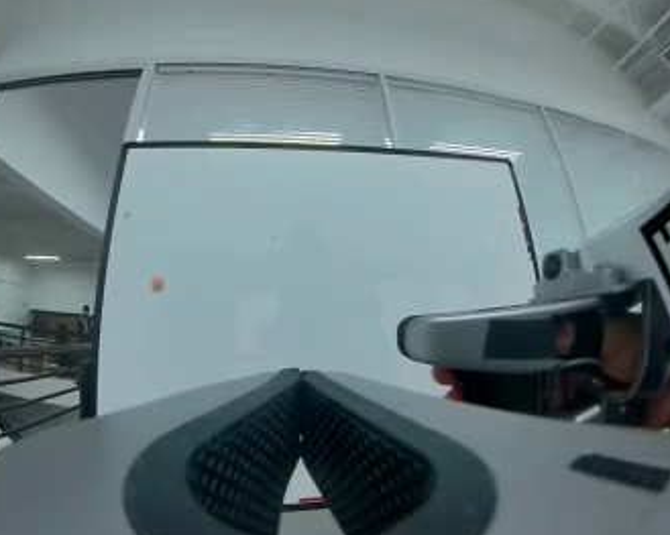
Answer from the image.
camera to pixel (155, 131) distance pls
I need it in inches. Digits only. 41.1
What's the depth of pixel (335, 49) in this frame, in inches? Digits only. 52.0
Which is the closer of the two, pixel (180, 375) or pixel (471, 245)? pixel (180, 375)
